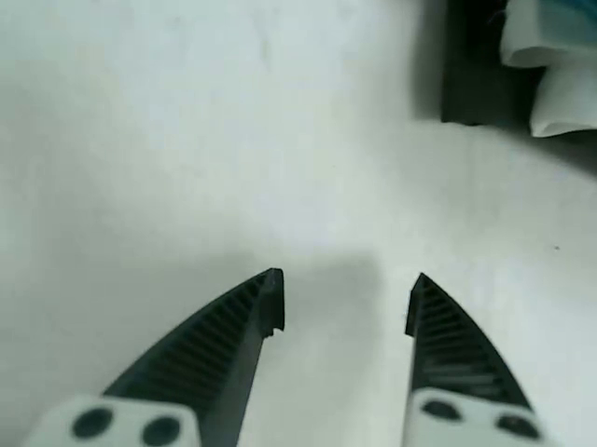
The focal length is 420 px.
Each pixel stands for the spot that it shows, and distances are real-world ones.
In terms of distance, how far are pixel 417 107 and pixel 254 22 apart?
62 mm

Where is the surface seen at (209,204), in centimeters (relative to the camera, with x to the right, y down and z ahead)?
(-3.2, -0.6, 13.6)

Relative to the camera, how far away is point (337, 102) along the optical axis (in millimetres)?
141

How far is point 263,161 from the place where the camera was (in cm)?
13.8

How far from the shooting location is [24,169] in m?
0.134

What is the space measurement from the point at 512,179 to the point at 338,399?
0.093 metres

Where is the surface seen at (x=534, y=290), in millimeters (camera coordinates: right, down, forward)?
(75, 22, 139)

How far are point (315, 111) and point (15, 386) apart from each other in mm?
127

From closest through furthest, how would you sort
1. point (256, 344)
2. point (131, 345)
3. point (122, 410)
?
point (122, 410) < point (256, 344) < point (131, 345)

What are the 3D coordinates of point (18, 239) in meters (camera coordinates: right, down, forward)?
(-0.091, 0.005, 0.132)

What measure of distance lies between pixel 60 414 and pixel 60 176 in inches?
3.40

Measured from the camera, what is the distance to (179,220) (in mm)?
135

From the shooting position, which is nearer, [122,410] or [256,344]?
[122,410]

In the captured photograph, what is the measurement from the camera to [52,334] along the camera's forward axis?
13.0 cm

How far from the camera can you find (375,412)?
133 mm

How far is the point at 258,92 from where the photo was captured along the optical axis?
5.51 inches

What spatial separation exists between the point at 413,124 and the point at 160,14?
0.302ft

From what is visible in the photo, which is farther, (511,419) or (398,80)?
(398,80)

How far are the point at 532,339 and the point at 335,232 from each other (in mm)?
73

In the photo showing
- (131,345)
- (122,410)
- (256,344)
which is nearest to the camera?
(122,410)

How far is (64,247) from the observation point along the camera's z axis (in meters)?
0.132

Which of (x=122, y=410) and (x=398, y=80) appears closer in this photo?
(x=122, y=410)

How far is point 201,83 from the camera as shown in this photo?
0.139 metres
